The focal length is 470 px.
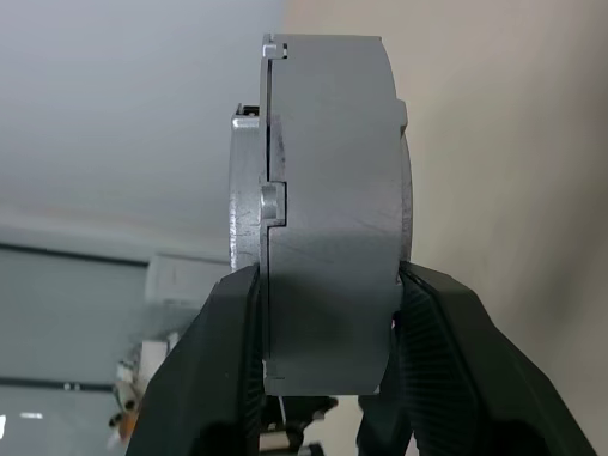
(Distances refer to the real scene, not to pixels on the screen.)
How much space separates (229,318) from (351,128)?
46 millimetres

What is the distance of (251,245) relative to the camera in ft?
0.305

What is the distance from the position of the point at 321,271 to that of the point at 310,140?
0.025 meters

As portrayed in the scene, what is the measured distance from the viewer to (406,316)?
89 millimetres

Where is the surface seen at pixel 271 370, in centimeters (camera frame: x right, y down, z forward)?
(-0.7, 2.9, 9.4)

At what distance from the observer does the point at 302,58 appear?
10.2 centimetres

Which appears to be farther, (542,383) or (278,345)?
(278,345)

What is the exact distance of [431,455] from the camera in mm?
77

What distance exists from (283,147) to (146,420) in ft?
0.178

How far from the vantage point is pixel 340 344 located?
0.304 ft

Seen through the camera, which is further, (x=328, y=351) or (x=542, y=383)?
(x=328, y=351)

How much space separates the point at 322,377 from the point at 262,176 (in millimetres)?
42

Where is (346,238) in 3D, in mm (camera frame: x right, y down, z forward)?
(8, 2, 90)

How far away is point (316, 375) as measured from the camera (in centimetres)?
9.6

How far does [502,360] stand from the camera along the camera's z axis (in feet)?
0.222

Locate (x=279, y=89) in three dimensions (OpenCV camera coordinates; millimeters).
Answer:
(-5, -29, 97)

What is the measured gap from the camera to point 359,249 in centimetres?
9.0

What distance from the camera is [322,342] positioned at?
93 mm

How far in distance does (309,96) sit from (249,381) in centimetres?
5.9
